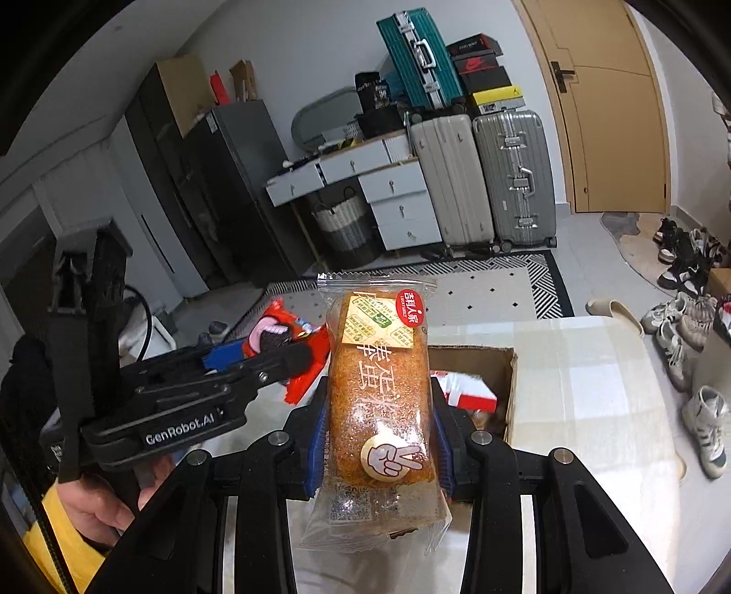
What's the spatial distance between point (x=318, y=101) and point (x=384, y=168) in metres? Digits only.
0.89
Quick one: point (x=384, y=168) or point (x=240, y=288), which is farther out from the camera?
point (x=240, y=288)
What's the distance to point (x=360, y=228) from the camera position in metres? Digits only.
1.86
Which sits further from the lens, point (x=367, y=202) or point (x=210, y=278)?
point (x=210, y=278)
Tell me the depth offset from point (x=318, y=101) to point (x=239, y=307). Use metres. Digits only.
0.69
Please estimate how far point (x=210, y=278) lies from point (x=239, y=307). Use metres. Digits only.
0.94
